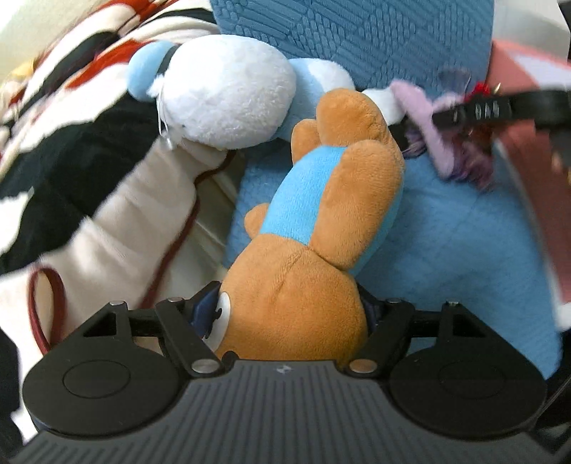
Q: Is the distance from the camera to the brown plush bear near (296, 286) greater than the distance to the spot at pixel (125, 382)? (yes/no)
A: yes
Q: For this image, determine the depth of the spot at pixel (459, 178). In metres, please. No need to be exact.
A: Roughly 0.25 metres from the viewpoint.
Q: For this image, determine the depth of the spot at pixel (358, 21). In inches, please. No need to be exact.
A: Depth: 8 inches.
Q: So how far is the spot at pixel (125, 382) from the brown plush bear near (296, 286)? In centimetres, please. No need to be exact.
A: Estimated: 7 centimetres.
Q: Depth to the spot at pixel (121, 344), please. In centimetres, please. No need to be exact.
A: The depth is 6 centimetres.
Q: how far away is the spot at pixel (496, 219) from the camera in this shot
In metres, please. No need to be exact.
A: It's roughly 0.23 metres from the lens.
